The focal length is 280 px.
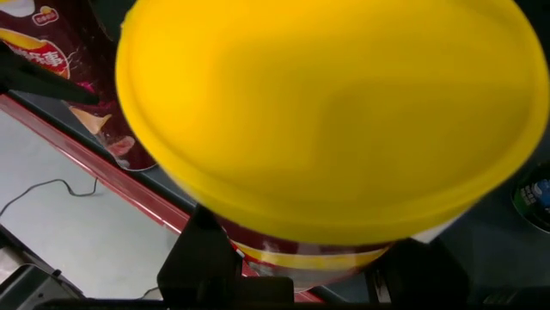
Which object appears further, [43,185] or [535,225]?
[43,185]

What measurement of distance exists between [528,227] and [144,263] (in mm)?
1259

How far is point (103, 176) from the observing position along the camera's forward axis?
0.36m

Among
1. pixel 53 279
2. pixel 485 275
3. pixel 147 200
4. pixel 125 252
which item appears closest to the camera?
pixel 485 275

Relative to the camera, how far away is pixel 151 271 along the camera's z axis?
3.804ft

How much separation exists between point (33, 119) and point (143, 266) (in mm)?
941

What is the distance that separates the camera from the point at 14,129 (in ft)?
5.03

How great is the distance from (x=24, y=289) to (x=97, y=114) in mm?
363

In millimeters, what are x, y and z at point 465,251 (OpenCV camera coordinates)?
(176, 88, 259)

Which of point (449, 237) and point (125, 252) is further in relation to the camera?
point (125, 252)

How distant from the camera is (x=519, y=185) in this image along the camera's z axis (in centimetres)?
26.8

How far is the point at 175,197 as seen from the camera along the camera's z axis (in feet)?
1.04

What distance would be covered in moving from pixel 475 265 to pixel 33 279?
1.900ft

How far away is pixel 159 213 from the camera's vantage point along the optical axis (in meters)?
0.33

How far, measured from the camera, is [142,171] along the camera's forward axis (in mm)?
329

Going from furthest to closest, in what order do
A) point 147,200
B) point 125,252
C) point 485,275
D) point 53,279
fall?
point 125,252
point 53,279
point 147,200
point 485,275

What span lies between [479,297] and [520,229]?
0.253 ft

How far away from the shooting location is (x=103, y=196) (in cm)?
132.6

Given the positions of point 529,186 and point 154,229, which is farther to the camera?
point 154,229

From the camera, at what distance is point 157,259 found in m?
1.17

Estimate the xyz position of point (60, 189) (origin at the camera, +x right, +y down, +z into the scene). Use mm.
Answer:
(-1038, 164, 1377)

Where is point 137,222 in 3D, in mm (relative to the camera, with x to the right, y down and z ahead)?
(-599, 297, 1249)

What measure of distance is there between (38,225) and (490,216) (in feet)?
5.57
